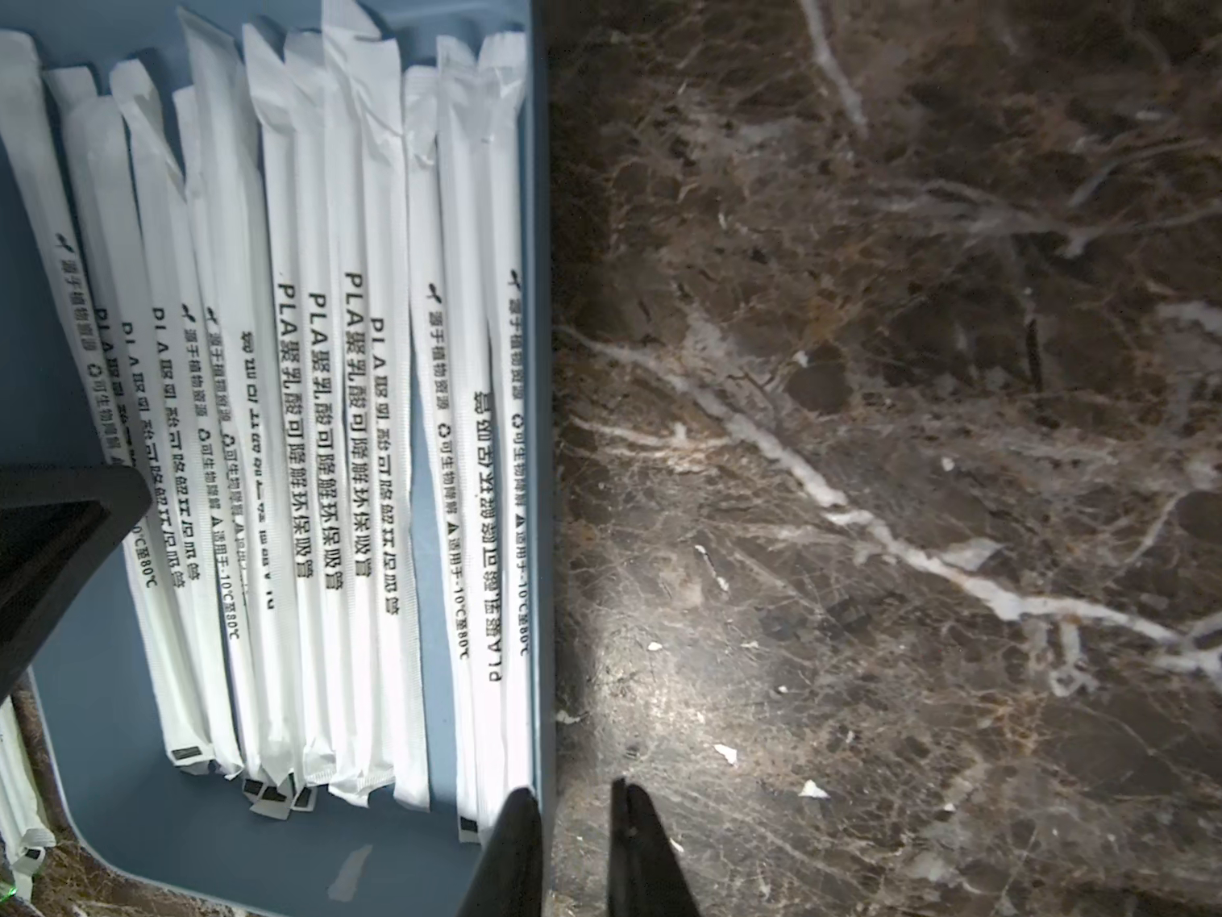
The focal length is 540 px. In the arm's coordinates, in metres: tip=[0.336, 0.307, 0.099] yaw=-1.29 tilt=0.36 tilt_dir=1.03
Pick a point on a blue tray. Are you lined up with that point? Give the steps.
Blue tray: pixel (171, 828)
Going straight down, the gripper lands at: (637, 610)
Gap right in the image: about -0.175 m
Gap up in the image: about -0.092 m
Image right, in the arm's axes = (cos(yaw), sin(yaw)) = (cos(-1.29), sin(-1.29)) = (0.277, -0.961)
Image up, in the arm's axes = (-sin(yaw), cos(yaw)) = (0.961, 0.277)
Move = gap right * image right + gap up * image up = -0.175 * (0.277, -0.961) + (-0.092) * (0.961, 0.277) = (-0.137, 0.143) m
Target = tip + move = (0.336, 0.307) + (-0.137, 0.143) = (0.199, 0.450) m
Length of the move = sqrt((-0.137)^2 + 0.143^2) = 0.198 m
Lined up (within 0.02 m)? 0.198 >= 0.02, so no
